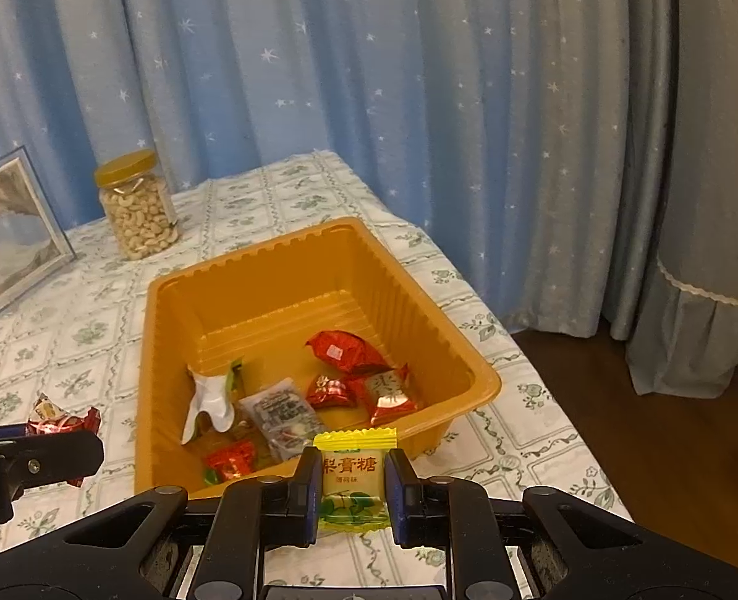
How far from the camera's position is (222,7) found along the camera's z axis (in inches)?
28.55

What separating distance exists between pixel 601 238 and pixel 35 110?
4.667 ft

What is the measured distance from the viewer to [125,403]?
36.2 centimetres

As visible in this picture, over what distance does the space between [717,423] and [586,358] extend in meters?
0.488

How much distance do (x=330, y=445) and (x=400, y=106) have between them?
0.945 metres

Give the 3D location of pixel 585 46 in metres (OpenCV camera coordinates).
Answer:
(0.535, -0.642, 0.933)

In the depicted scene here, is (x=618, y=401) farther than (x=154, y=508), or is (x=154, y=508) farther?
(x=618, y=401)

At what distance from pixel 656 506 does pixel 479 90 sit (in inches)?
41.39

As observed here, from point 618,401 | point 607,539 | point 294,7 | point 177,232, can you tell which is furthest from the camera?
point 618,401

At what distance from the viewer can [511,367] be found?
338mm

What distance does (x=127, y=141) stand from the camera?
75.6cm

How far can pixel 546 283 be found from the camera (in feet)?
4.384

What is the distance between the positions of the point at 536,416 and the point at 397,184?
0.836 metres

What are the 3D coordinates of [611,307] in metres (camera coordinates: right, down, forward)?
(0.780, 0.007, 1.345)

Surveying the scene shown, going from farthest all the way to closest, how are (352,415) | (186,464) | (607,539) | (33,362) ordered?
1. (33,362)
2. (352,415)
3. (186,464)
4. (607,539)

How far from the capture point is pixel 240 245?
22.40 inches

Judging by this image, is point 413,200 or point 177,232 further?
point 413,200

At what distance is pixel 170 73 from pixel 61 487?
0.741m

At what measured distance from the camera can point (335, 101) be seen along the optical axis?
0.886 m

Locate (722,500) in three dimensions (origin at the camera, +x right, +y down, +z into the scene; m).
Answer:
(0.943, 0.491, 0.866)

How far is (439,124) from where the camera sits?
3.156 feet

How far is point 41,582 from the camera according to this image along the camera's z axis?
45mm

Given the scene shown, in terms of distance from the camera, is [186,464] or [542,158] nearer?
[186,464]
